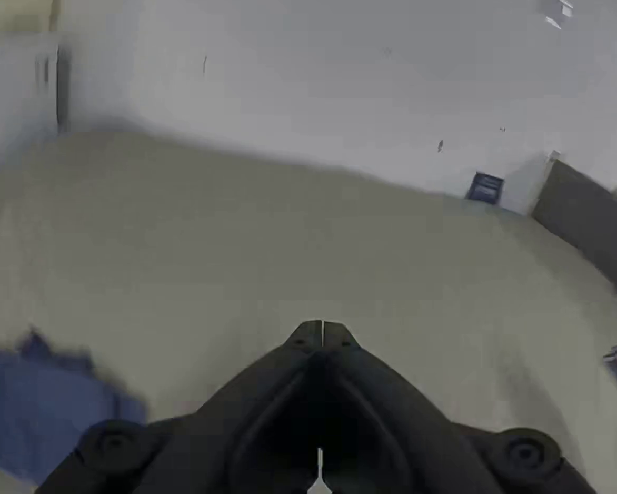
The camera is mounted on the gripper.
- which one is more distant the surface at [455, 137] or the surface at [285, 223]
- the surface at [455, 137]
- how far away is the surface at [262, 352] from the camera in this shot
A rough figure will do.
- ~40 centimeters
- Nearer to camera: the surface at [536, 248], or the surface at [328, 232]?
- the surface at [328, 232]
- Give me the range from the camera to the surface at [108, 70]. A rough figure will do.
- ~86 centimeters
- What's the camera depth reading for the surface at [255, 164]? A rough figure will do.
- ~98 centimeters
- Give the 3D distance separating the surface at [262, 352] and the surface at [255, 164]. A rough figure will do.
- ~72 centimeters
